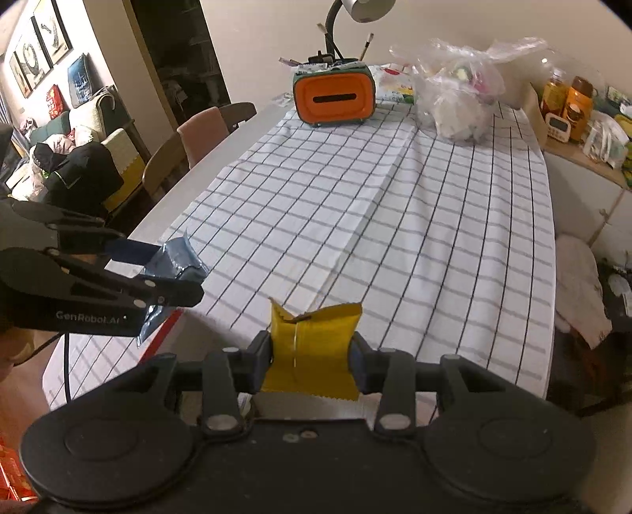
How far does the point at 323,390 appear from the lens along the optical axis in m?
0.131

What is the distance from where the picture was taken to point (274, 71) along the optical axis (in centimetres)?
100.0

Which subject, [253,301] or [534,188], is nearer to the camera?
[253,301]

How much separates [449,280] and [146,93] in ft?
7.314

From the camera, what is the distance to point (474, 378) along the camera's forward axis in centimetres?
7.4

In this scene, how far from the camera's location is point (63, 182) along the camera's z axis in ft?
3.897

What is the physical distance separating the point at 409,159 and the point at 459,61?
0.870 ft

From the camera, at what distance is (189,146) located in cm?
78.0

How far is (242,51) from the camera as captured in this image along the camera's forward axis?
0.968 m

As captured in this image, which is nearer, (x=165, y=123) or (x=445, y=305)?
(x=445, y=305)

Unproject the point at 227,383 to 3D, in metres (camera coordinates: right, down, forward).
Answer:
(-0.022, 0.031, 0.073)

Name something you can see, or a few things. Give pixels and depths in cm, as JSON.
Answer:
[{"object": "yellow snack packet", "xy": [313, 348], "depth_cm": 12.8}, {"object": "blue packet", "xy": [173, 260], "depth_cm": 19.3}]

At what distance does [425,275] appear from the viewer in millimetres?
389

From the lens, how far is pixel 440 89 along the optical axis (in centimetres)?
49.9

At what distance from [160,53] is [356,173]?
3.146 meters

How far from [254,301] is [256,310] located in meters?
0.015

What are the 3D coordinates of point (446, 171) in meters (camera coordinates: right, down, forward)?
(0.269, -0.191, 0.512)

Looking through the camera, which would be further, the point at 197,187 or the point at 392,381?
the point at 197,187
